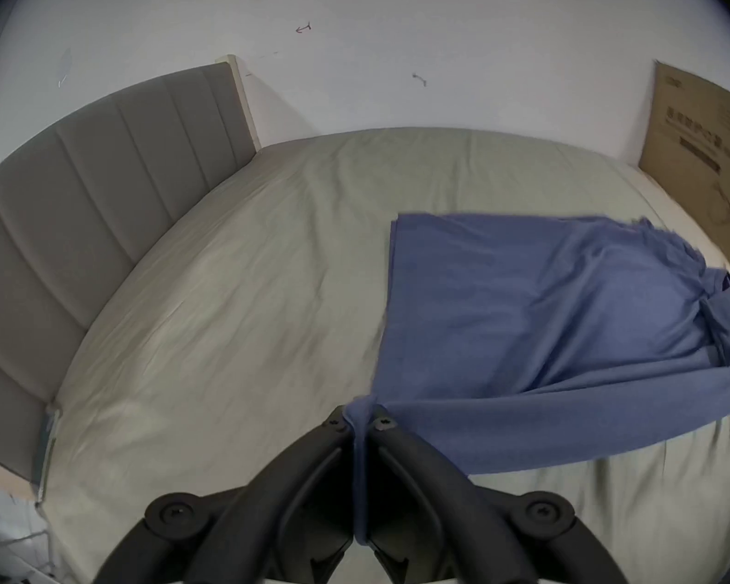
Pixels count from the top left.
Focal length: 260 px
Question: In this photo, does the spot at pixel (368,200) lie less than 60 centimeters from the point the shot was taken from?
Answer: yes

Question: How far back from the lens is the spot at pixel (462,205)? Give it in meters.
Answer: 0.359 meters, roughly.

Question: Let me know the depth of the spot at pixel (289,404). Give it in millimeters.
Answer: 191 millimeters.

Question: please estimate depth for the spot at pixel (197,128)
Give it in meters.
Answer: Roughly 0.501 meters.

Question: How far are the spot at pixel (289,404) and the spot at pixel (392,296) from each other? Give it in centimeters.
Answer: Roughly 13.5 centimeters in a straight line.

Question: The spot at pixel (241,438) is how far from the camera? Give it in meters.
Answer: Around 0.173 meters.

